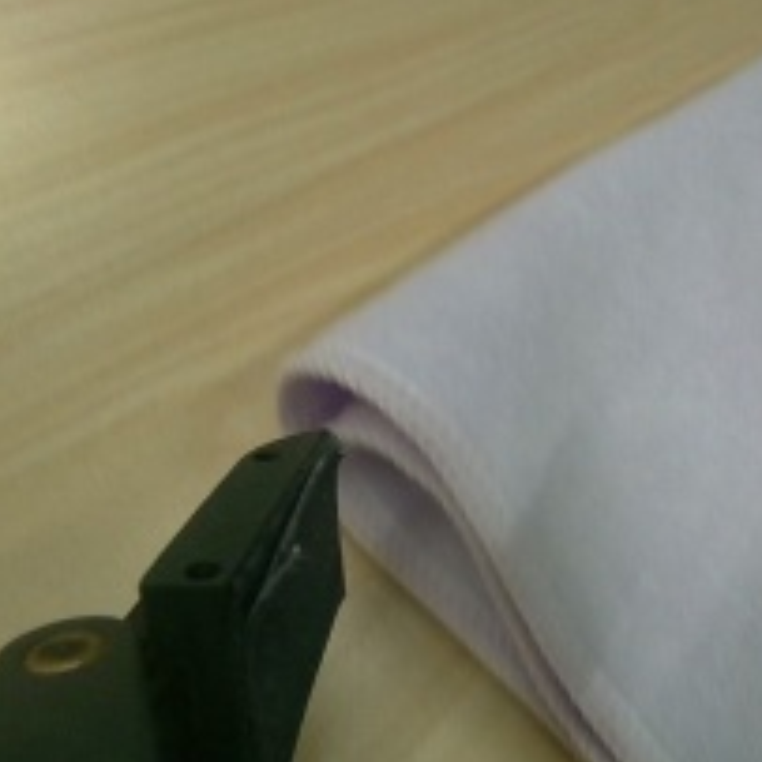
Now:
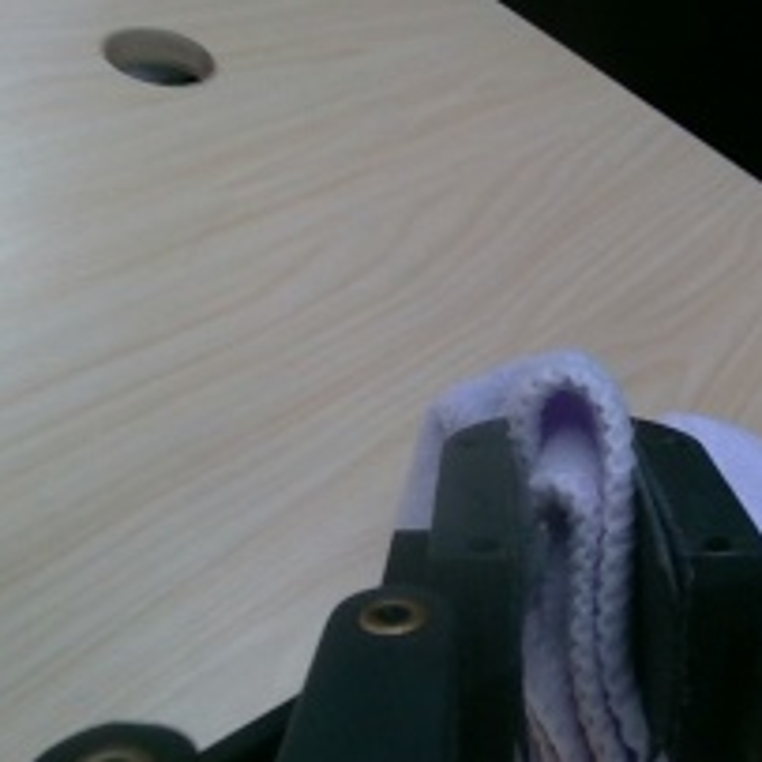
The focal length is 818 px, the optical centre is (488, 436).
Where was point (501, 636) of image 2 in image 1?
on the gripper
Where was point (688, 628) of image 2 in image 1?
on the gripper
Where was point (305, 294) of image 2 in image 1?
out of view
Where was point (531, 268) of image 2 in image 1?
out of view
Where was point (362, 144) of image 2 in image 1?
out of view
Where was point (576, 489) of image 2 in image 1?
moved
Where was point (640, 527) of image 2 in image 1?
on the gripper
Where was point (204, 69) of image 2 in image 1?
out of view
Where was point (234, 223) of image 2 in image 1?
out of view
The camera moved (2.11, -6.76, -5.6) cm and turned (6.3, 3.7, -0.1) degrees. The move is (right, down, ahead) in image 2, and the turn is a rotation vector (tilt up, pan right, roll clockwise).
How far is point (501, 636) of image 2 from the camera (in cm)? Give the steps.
Same point in image 1: it moves with the camera, so can't triangulate
Estimated depth ~ 7.8 cm
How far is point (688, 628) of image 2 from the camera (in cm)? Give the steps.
Same point in image 1: it moves with the camera, so can't triangulate
Estimated depth ~ 7.6 cm
